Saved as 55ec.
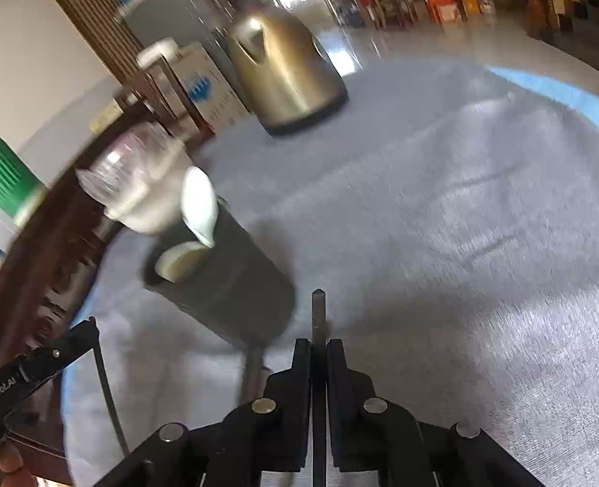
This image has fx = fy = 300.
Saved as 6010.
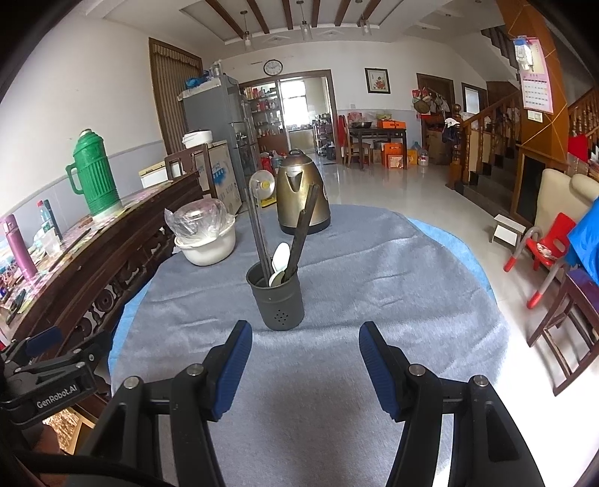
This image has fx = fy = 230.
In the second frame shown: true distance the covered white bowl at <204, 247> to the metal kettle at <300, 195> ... 283 mm
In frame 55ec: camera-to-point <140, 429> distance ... 229 mm
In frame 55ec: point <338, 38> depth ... 3630 mm
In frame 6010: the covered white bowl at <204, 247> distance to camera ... 544 mm
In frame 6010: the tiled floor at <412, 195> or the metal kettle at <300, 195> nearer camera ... the metal kettle
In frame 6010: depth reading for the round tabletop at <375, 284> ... 440 mm
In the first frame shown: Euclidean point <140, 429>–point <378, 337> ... 253 mm
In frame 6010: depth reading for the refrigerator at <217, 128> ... 2417 mm
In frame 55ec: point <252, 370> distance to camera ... 211 mm
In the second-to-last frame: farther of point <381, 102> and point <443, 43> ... point <443, 43>
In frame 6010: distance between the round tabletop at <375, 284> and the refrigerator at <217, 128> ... 2932 mm
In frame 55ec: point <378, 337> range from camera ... 191 mm
